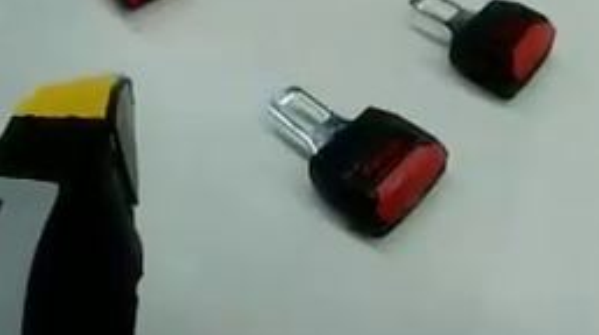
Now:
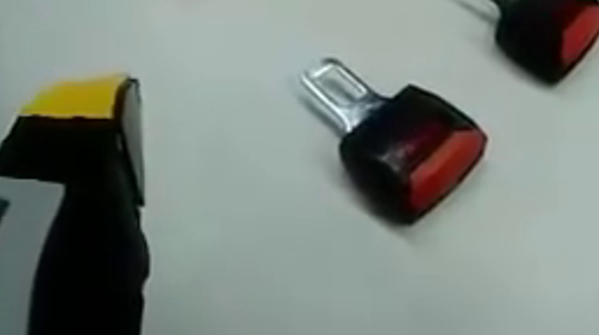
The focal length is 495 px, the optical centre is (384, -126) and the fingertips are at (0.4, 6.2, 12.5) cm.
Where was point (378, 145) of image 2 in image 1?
[344, 164]
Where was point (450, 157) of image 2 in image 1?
[415, 171]
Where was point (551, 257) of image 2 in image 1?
[520, 261]
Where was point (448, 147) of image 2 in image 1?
[412, 162]
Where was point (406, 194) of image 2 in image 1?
[374, 207]
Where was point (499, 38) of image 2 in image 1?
[453, 59]
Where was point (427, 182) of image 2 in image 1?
[393, 195]
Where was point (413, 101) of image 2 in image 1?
[375, 121]
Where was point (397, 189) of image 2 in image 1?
[365, 204]
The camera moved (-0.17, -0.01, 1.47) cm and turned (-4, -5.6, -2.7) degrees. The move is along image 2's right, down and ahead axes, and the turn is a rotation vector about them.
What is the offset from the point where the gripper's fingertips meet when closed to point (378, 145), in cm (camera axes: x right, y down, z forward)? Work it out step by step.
In image 1: (344, 164)
Lens distortion: too large to triangulate
Depth by eye ~ 18.1 cm
Right of the camera ~ -0.3 cm
Down from the camera ~ 11.2 cm
From the fingertips = (right, down, depth) - fingertips = (-0.3, 11.2, 18.1) - (0.4, 6.2, 12.5) = (-0.7, 5.0, 5.6) cm
Between the fingers? no
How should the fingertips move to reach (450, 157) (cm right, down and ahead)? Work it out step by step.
In image 1: (415, 171)
Lens distortion: too large to triangulate
Depth by eye ~ 17.7 cm
Right of the camera ~ 2.7 cm
Down from the camera ~ 11.6 cm
From the fingertips = (right, down, depth) - fingertips = (2.7, 11.6, 17.7) - (0.4, 6.2, 12.5) = (2.3, 5.4, 5.2) cm
Between the fingers? no
